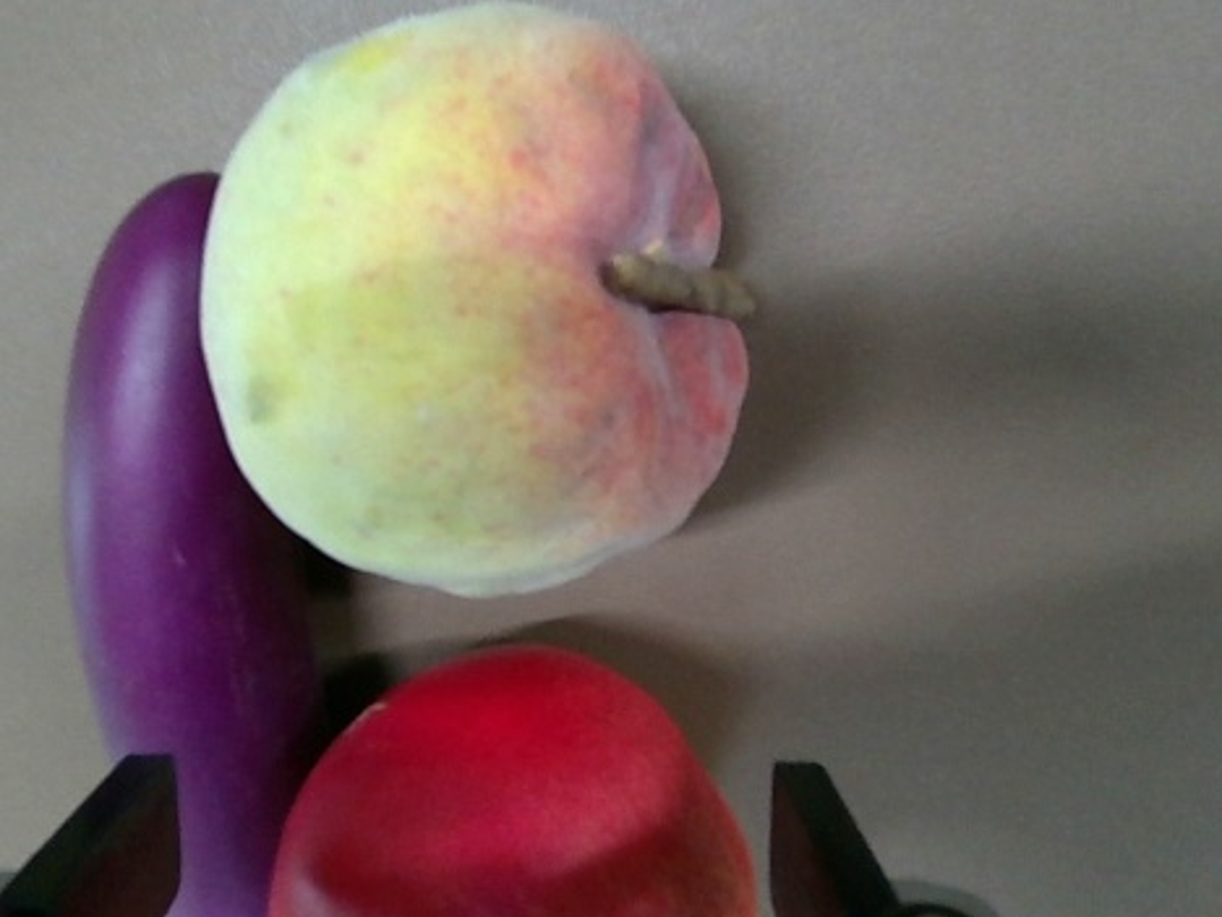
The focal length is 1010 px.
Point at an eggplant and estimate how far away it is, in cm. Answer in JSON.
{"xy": [173, 573], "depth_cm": 16.3}
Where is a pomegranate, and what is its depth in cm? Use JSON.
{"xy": [520, 845], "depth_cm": 13.5}
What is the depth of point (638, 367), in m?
0.12
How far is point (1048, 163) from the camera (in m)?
0.16
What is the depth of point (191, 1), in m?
0.18
